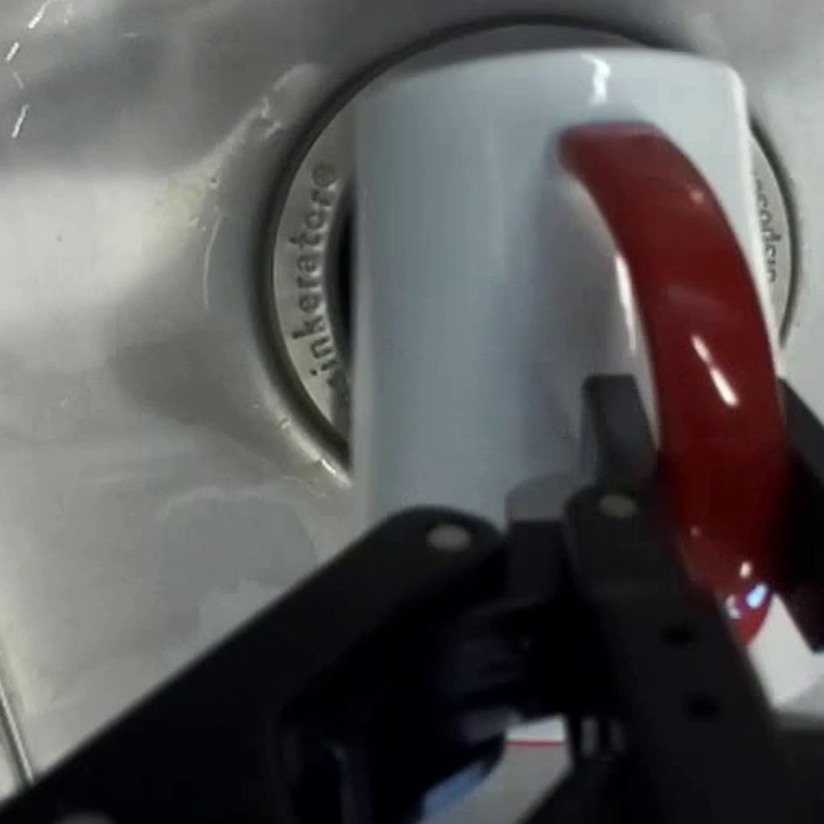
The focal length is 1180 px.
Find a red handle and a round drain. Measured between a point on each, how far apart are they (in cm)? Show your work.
Red handle: pixel (695, 315), depth ≈ 14.3 cm
Round drain: pixel (307, 281), depth ≈ 25.6 cm
Gap across the image ≈ 6.5 cm
Depth gap = 25.6 - 14.3 = 11.3 cm
Straight-line distance = √(gap across the image² + depth gap²) = √(6.5² + 11.3²) = 13.0 cm
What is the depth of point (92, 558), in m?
0.280
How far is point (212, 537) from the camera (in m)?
0.279
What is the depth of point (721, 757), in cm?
8.2
